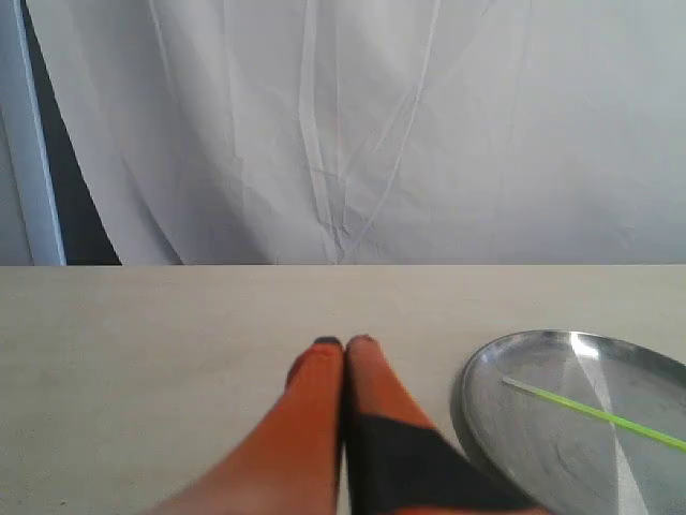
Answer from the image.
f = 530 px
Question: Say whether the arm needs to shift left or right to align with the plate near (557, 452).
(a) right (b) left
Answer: a

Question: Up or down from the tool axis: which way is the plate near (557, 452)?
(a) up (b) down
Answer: b

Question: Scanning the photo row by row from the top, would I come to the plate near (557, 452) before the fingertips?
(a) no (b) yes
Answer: a

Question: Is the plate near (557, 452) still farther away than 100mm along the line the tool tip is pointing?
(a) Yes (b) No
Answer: a

